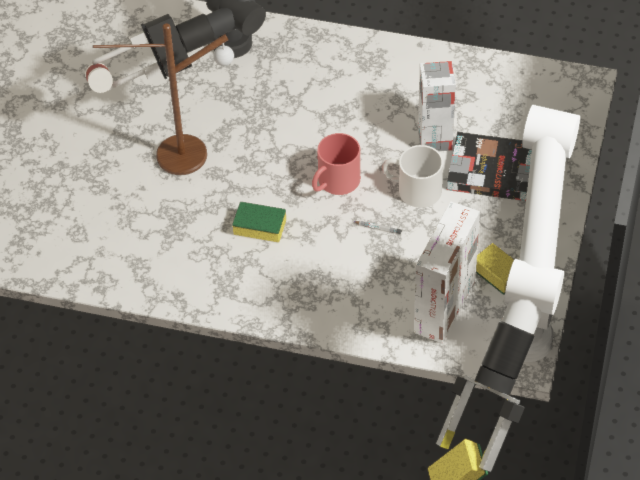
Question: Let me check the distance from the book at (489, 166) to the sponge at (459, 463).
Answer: The sponge at (459, 463) lies at a distance from the book at (489, 166) of about 97 cm.

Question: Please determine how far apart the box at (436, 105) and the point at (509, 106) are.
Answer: From the box at (436, 105) to the point at (509, 106) it is 25 cm.

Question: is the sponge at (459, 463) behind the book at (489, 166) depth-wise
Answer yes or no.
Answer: No.

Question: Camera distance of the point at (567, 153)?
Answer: The depth of the point at (567, 153) is 322 cm.

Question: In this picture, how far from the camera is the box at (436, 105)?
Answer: Seen from the camera, the box at (436, 105) lies at a depth of 389 cm.

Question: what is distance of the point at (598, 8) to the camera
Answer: From the lens, the point at (598, 8) is about 537 cm away.

